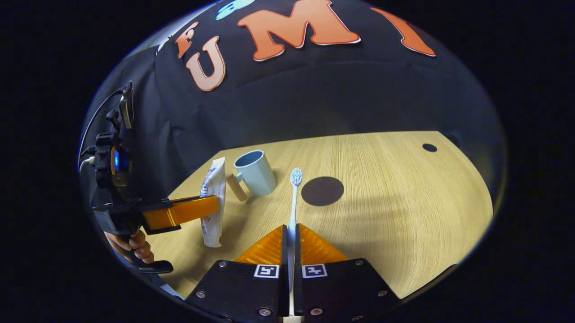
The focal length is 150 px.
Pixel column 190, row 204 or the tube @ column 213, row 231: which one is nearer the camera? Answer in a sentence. Pixel column 190, row 204 sits closer.
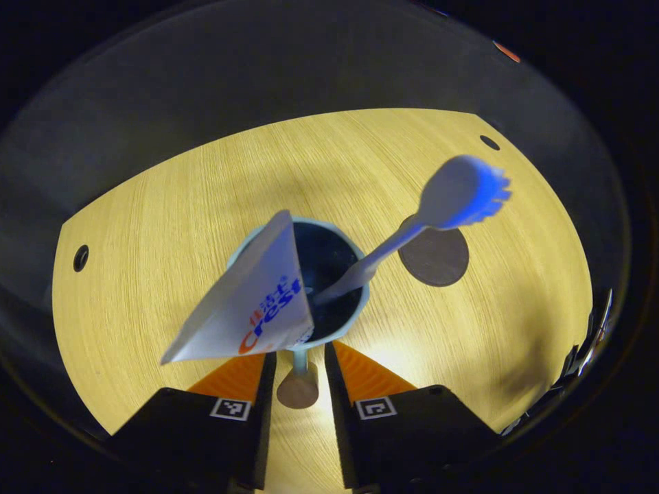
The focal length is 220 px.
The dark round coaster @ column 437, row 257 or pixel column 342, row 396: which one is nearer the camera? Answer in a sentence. Pixel column 342, row 396 sits closer.
